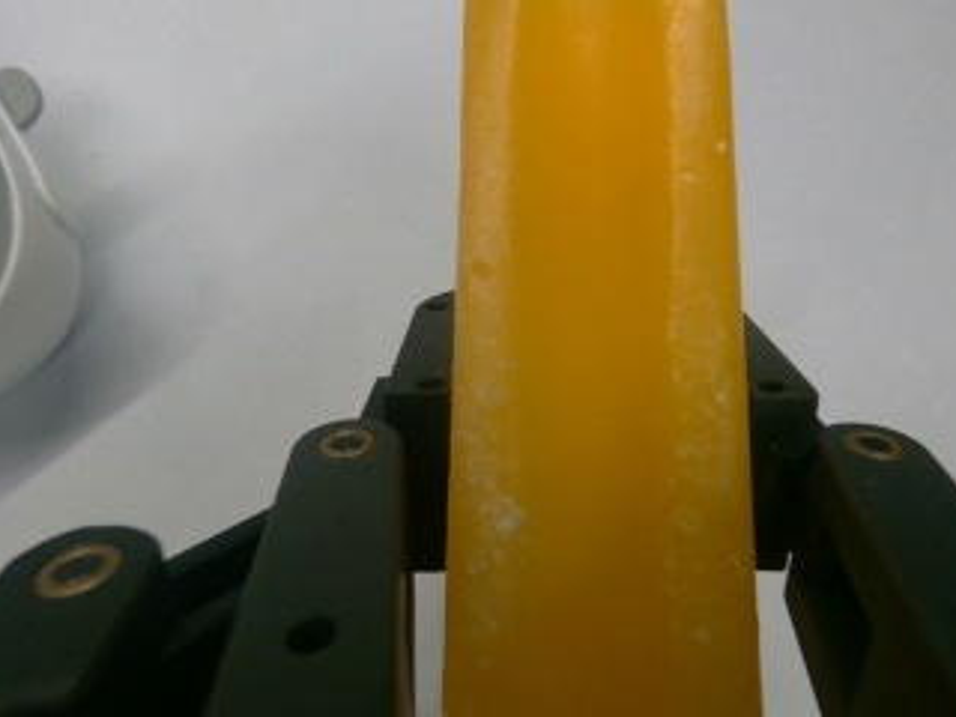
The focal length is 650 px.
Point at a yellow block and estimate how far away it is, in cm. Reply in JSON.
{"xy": [598, 509], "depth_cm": 7.1}
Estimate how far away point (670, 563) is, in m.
0.069
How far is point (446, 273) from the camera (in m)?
0.218
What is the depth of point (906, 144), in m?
0.251
